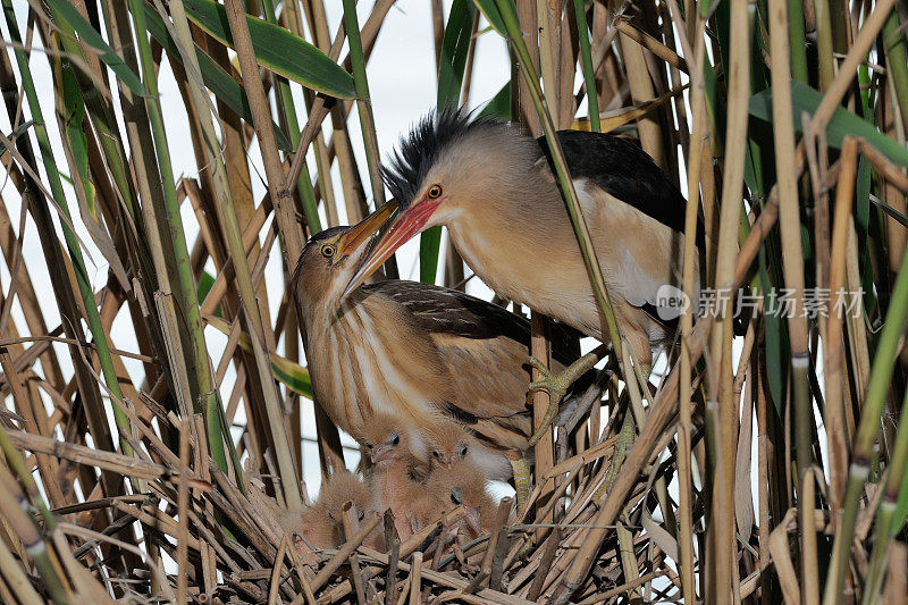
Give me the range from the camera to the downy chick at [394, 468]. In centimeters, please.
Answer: 57.2
